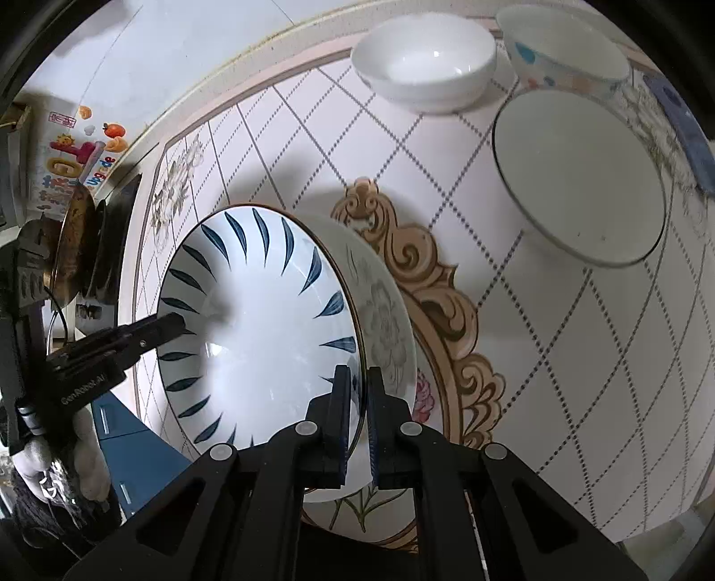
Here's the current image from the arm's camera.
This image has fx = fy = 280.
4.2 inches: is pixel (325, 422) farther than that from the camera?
no
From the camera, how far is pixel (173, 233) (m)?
0.320
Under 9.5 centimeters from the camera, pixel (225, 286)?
no
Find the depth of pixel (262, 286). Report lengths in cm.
16.3
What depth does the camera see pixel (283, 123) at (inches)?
9.9
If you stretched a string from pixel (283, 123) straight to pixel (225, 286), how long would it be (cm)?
20.2
